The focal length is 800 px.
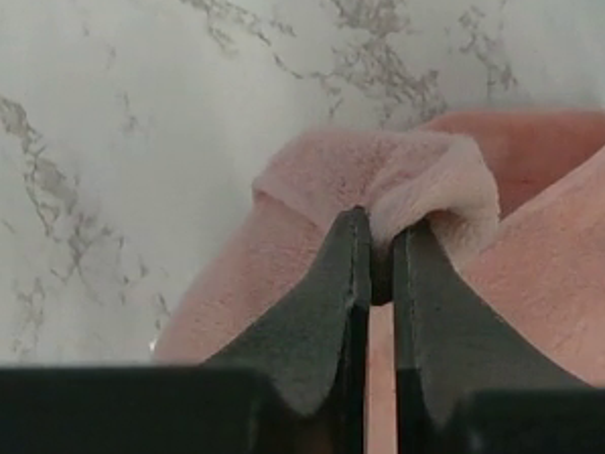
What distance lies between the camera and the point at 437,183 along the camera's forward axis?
14.7cm

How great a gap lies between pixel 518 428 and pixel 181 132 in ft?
1.106

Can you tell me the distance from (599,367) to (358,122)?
149 millimetres

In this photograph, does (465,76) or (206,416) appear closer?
(206,416)

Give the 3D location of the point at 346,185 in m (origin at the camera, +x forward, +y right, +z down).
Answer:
(0.184, 0.010, -0.010)

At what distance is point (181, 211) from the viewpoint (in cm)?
35.8

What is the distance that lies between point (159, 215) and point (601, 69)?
0.216 m

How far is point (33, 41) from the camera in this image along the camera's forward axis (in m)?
0.362

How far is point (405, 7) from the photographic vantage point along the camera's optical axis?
363 millimetres

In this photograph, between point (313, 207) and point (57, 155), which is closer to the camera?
point (313, 207)

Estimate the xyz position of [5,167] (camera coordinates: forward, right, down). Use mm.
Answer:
(359, -128, -27)

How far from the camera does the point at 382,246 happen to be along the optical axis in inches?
5.07

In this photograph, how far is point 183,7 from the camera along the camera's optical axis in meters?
0.363

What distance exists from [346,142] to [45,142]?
20.8 centimetres

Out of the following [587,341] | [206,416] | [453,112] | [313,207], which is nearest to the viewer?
[206,416]

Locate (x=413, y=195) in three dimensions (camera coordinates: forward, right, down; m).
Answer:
(0.144, 0.020, -0.006)

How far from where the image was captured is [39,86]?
0.361 m

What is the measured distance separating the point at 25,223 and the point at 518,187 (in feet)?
0.692

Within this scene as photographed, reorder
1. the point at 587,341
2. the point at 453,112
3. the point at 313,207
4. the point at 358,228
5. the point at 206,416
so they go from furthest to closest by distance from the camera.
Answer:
the point at 453,112
the point at 587,341
the point at 313,207
the point at 358,228
the point at 206,416

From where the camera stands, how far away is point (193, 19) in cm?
36.3

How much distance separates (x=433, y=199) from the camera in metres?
0.144

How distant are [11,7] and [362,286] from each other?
31.0 cm
